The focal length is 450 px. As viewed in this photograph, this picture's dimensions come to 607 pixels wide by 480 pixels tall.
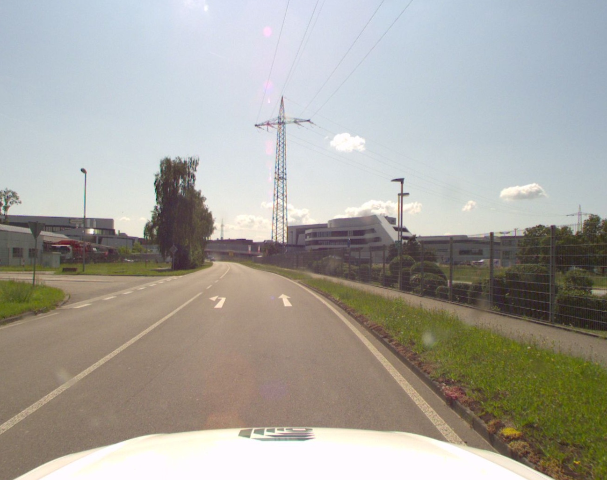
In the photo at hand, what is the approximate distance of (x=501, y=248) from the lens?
1207cm

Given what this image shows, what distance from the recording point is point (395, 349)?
715 cm

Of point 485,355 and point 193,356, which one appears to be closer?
point 485,355

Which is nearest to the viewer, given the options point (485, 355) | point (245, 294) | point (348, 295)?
point (485, 355)

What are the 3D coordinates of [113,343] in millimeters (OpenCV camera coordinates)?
(-3507, 1871, 8018)

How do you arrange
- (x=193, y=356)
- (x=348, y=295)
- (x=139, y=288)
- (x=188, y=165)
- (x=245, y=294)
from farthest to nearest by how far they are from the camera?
(x=188, y=165) → (x=139, y=288) → (x=245, y=294) → (x=348, y=295) → (x=193, y=356)

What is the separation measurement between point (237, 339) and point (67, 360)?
2.98 m

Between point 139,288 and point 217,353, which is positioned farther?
point 139,288

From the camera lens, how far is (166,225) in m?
55.3

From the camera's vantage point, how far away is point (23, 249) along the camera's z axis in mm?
55658

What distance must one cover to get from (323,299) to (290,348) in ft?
29.6

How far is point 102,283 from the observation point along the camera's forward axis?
84.5 feet

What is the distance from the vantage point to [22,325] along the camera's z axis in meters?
10.3

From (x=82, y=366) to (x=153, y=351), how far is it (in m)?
1.28

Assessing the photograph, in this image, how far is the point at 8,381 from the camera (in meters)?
5.43

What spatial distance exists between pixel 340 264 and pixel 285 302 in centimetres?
1783

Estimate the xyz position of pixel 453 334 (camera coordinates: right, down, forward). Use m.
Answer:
(2.34, 1.47, 7.31)

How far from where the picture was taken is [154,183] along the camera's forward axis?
5654 cm

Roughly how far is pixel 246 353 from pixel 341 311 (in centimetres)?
592

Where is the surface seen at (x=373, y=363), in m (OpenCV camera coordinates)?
(0.99, 1.76, 6.57)

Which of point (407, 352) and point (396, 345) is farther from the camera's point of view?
point (396, 345)

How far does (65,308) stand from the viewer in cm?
1454

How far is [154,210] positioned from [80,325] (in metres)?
47.9
